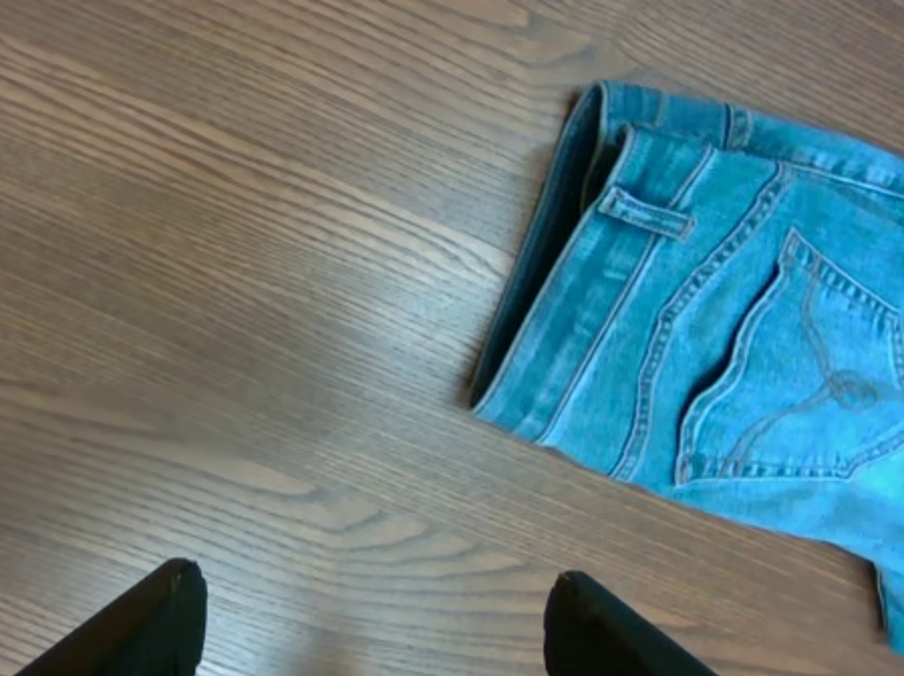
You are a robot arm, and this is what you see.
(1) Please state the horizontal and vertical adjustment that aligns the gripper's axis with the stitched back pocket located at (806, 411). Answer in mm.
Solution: 228 millimeters to the right, 104 millimeters down
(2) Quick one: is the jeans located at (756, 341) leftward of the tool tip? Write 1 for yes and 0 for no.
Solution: 0
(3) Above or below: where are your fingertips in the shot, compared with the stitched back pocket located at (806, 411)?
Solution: below
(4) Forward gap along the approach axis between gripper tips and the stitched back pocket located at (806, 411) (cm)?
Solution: 23.1 centimeters
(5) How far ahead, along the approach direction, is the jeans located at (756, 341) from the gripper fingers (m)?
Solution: 0.237 meters
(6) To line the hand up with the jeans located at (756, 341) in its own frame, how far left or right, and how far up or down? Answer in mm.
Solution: 194 millimeters to the right, 65 millimeters down
